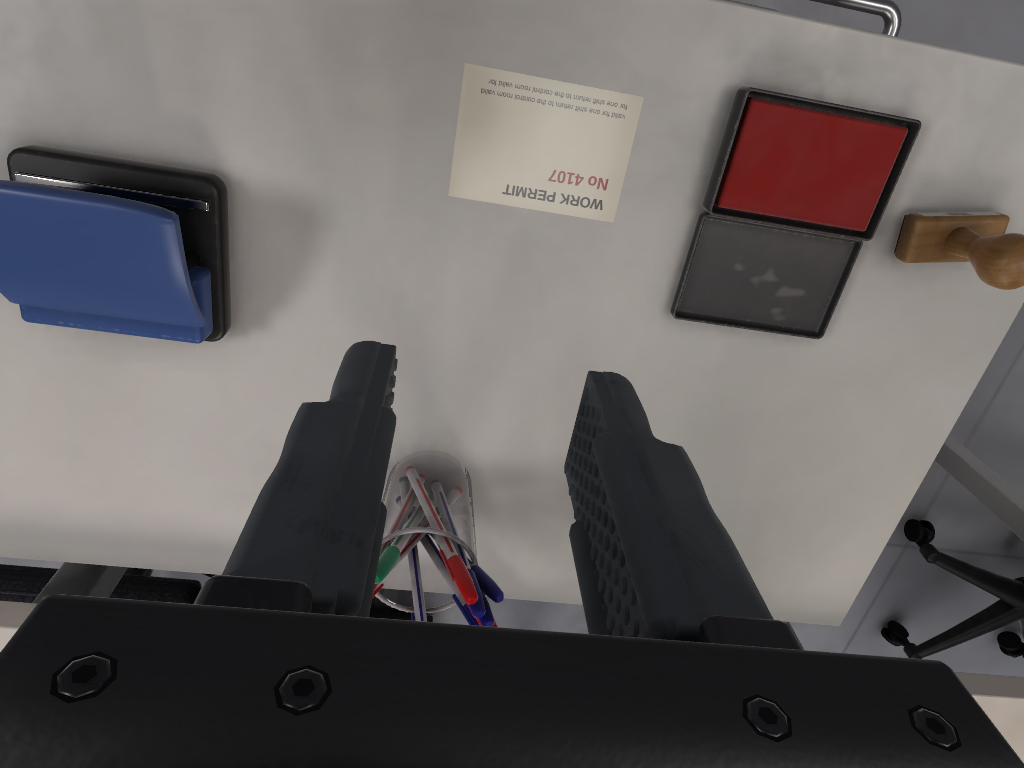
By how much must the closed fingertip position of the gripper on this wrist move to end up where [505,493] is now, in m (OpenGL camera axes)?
(0.001, -0.080, -0.353)

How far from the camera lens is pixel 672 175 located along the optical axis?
1.309 ft

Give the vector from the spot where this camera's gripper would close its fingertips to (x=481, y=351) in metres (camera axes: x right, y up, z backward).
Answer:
(-0.015, 0.028, -0.295)

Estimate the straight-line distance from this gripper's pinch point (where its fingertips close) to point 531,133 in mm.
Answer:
277

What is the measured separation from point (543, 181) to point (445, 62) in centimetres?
8.6

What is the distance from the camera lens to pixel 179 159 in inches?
14.91

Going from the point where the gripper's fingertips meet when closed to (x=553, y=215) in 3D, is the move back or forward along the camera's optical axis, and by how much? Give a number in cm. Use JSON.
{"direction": "forward", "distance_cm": 25.3}

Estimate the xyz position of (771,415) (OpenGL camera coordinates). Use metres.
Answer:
(0.195, -0.024, -0.486)

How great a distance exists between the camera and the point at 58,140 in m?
0.370

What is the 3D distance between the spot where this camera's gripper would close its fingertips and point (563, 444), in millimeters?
340

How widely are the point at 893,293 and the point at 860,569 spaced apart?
0.853 feet

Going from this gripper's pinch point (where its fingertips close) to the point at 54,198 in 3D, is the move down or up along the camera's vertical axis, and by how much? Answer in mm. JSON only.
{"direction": "up", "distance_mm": 96}

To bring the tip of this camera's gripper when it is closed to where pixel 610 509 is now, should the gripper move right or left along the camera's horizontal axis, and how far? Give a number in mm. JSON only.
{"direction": "right", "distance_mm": 24}

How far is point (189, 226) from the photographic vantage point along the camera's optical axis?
38.1cm

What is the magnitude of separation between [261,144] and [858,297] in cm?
39.8

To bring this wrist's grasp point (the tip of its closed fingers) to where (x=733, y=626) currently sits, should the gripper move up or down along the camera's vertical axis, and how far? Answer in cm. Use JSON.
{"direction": "down", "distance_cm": 2.5}

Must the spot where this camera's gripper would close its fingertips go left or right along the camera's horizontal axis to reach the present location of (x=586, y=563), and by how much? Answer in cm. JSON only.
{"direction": "right", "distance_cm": 2.1}

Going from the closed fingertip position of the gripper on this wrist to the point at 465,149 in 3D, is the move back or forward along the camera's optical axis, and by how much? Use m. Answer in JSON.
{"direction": "forward", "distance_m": 0.231}

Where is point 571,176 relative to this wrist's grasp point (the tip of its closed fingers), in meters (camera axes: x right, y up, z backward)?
(0.043, 0.133, -0.242)

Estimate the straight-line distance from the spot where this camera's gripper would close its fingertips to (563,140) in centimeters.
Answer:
27.9
